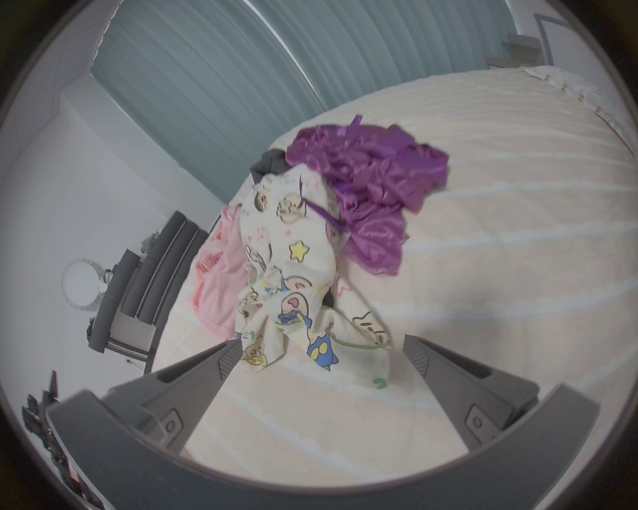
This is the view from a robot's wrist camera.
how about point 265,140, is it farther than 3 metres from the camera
no
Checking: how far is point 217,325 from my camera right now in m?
around 0.212 metres
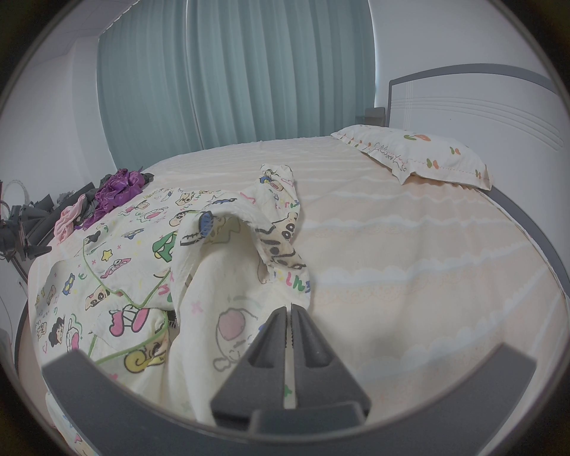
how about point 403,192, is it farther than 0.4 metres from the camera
no
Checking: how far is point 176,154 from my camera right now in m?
around 1.370 metres
